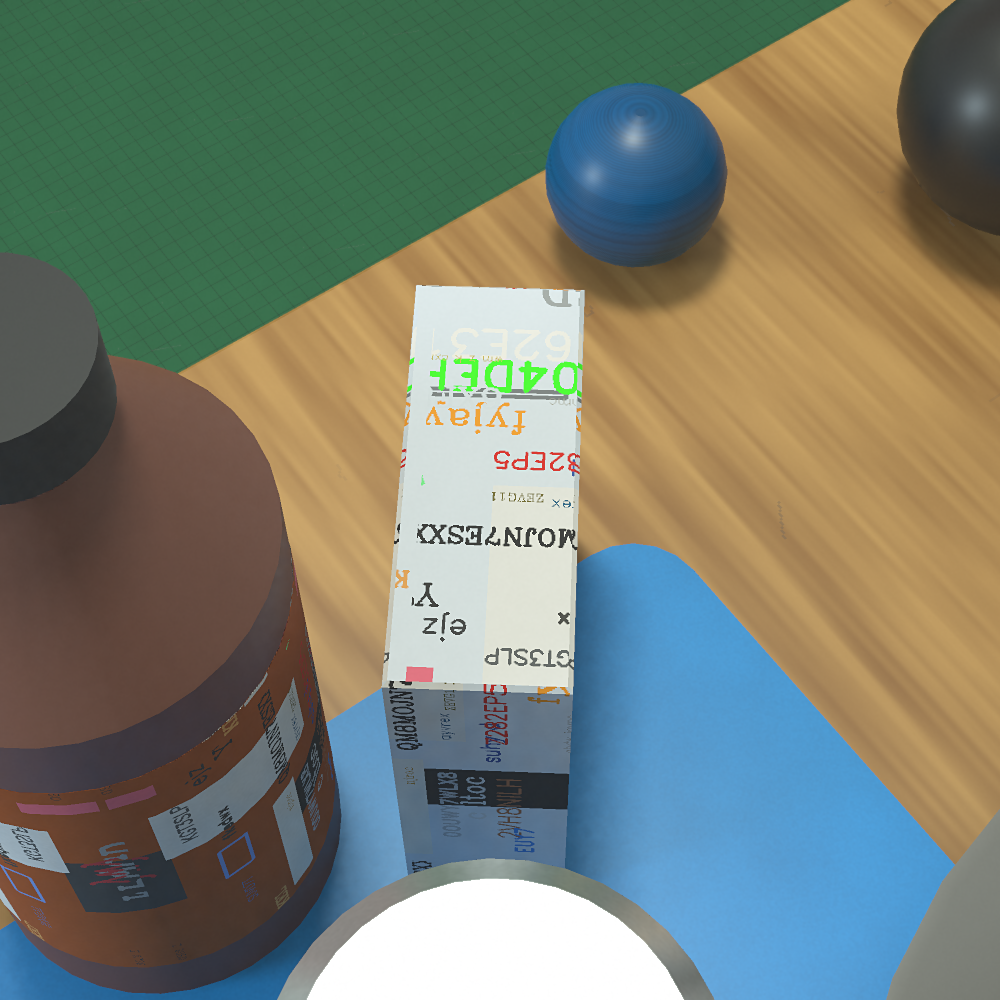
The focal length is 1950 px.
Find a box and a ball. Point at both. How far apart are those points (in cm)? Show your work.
Box: at (486, 575), depth ≈ 30.3 cm
Ball: at (636, 175), depth ≈ 40.8 cm
Offset across the image ≈ 8.5 cm
Depth offset = 40.8 - 30.3 = 10.5 cm
Distance = √(offset across the image² + depth offset²) = √(8.5² + 10.5²) = 13.5 cm
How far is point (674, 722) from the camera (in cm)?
38.0
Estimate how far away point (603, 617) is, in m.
0.392
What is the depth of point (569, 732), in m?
0.305
